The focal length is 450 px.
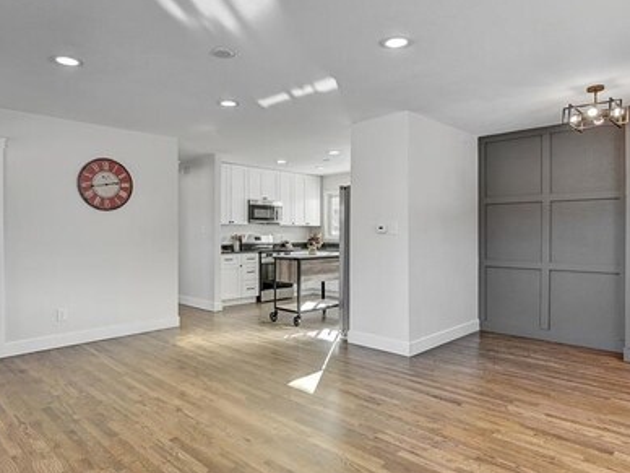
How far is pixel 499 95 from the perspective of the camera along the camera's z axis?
12.7ft

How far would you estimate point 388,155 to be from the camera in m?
4.47

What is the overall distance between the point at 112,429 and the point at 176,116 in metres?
3.01

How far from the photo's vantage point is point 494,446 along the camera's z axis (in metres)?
2.53

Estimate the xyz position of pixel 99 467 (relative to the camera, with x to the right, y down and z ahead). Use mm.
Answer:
(-1095, 1171, 2215)

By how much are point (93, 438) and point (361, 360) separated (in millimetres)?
2369

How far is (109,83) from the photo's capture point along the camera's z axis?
3.49 metres

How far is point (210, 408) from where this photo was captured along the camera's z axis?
299cm

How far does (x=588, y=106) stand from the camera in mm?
4063

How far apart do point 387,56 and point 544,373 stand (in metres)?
2.91

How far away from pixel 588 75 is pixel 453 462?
2880 millimetres

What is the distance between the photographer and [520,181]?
17.1 ft

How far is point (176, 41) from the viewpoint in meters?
2.75

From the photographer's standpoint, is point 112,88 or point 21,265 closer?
point 112,88

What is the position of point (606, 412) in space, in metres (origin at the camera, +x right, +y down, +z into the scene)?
(1.94, 1.17, 3.06)

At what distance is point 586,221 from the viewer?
4.78m

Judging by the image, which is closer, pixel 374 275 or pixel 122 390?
pixel 122 390

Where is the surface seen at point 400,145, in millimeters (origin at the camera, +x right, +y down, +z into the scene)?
(808, -867, 4384)

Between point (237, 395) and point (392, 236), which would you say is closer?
point (237, 395)

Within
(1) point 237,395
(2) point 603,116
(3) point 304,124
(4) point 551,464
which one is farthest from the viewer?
(3) point 304,124

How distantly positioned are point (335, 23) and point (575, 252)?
146 inches

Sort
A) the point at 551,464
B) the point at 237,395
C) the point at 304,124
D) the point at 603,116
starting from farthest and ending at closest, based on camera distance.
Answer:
the point at 304,124 → the point at 603,116 → the point at 237,395 → the point at 551,464

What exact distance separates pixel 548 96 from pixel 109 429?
13.7ft
